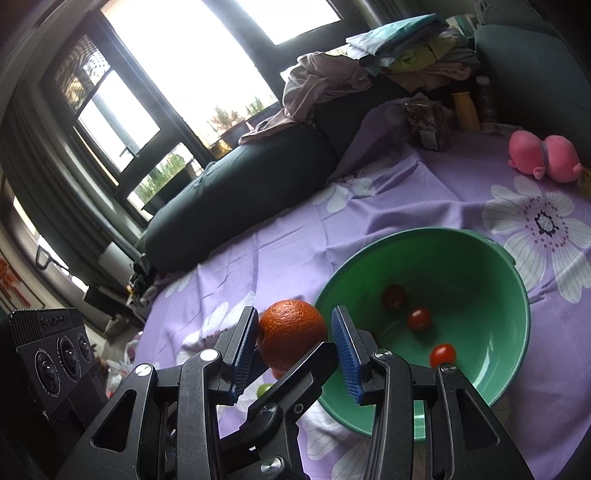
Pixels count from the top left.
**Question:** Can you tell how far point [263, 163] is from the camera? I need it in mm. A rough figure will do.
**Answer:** roughly 589mm

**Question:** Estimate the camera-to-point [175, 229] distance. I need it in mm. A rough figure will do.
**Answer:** roughly 691mm

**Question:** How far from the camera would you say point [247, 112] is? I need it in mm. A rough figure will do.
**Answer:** roughly 1141mm

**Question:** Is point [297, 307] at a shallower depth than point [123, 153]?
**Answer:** yes

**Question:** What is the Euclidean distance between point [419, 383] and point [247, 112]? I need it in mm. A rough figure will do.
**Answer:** roughly 1428mm

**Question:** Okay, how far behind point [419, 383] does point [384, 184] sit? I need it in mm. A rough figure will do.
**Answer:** roughly 356mm

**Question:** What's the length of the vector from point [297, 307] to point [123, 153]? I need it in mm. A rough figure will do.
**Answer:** roughly 1675mm

